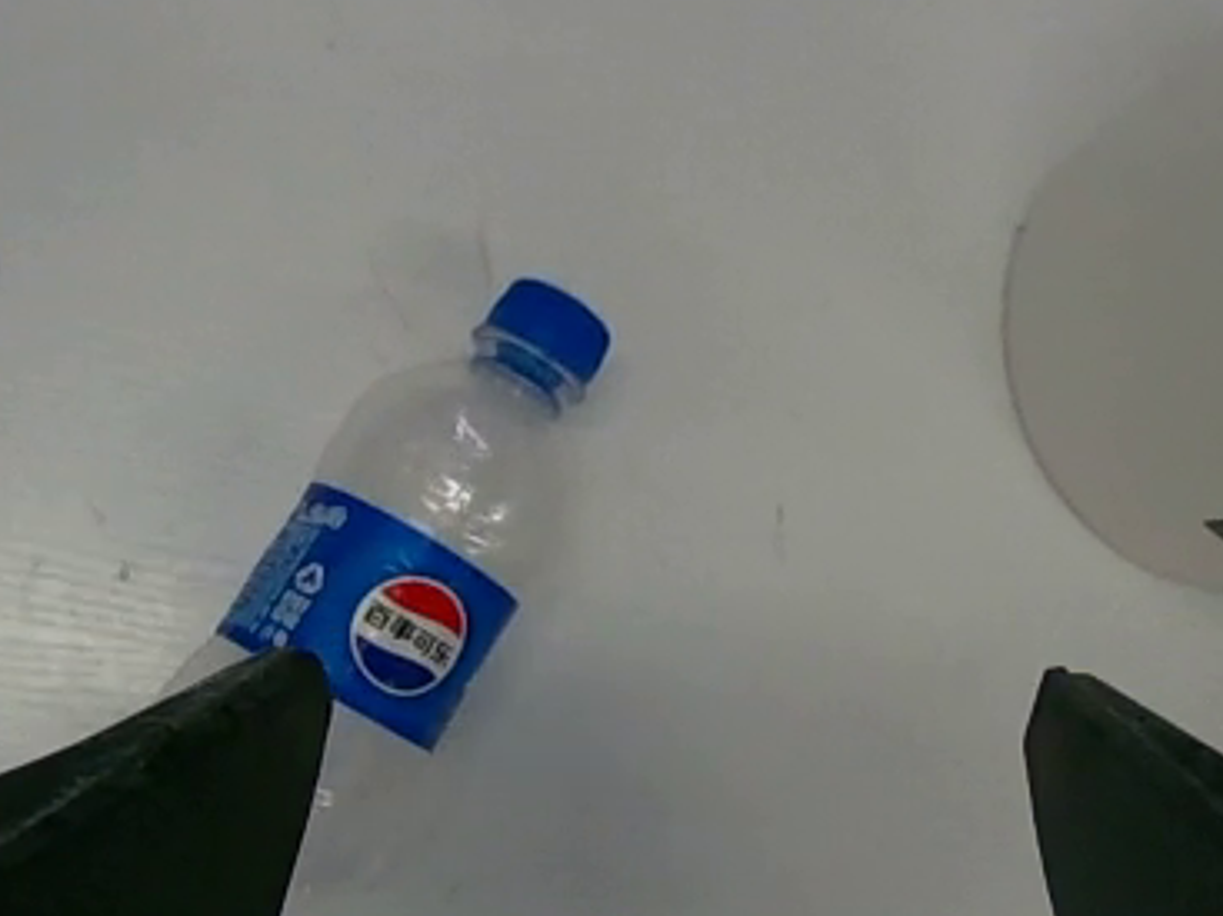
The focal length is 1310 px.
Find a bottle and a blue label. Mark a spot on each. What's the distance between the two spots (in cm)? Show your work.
Bottle: pixel (424, 524), depth ≈ 29.0 cm
Blue label: pixel (401, 617), depth ≈ 28.6 cm
Gap across the image ≈ 2.1 cm
Depth gap = 29.0 − 28.6 = 0.4 cm
Total distance = √(gap across the image² + depth gap²) = √(2.1² + 0.4²) = 2.1 cm
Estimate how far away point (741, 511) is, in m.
0.376
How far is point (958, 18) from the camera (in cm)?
41.5
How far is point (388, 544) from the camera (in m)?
0.287
